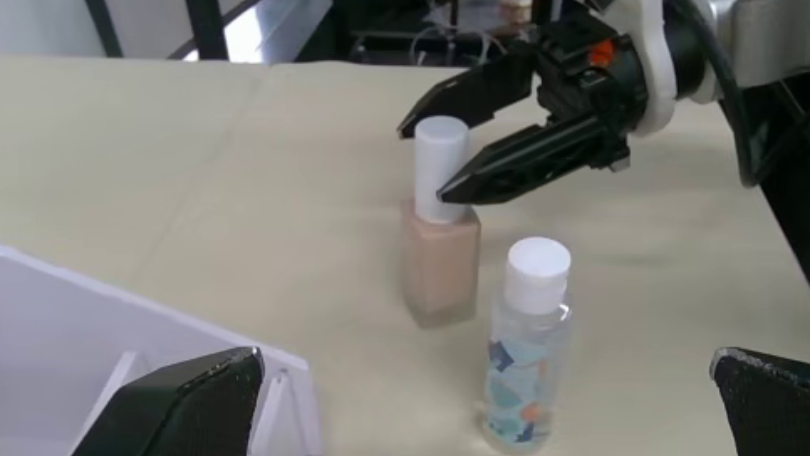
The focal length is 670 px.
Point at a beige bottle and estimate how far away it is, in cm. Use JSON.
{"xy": [441, 232], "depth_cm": 31.5}
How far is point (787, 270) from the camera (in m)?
0.389
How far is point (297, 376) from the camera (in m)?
0.242
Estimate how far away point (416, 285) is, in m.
0.339
